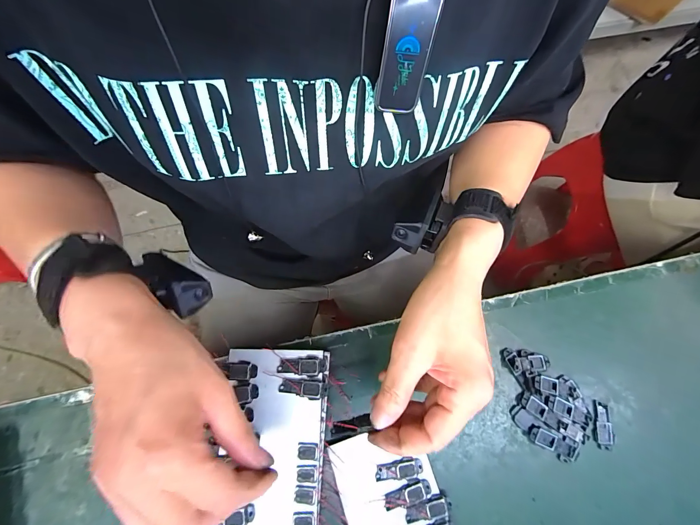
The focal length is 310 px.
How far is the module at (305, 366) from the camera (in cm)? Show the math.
Edges: (277, 366), (327, 368)
Actual span: about 4.3 cm
Span in the image = sqrt((327 - 277)^2 + (368 - 366)^2) = 50 px
Depth = focal length * actual span / span in the image = 310 * 4.3 / 50 = 26.7 cm
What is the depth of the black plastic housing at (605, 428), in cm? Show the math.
Edges: (602, 402), (603, 449)
Actual span: about 4.2 cm
Span in the image = sqrt((603 - 602)^2 + (449 - 402)^2) = 47 px
Depth = focal length * actual span / span in the image = 310 * 4.2 / 47 = 27.7 cm
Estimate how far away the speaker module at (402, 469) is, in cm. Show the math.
Edges: (375, 473), (422, 466)
Actual span: about 4.0 cm
Span in the image = sqrt((422 - 375)^2 + (473 - 466)^2) = 48 px
Depth = focal length * actual span / span in the image = 310 * 4.0 / 48 = 25.8 cm
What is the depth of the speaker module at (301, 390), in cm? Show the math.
Edges: (278, 387), (323, 390)
Actual span: about 3.8 cm
Span in the image = sqrt((323 - 278)^2 + (390 - 387)^2) = 45 px
Depth = focal length * actual span / span in the image = 310 * 3.8 / 45 = 26.2 cm
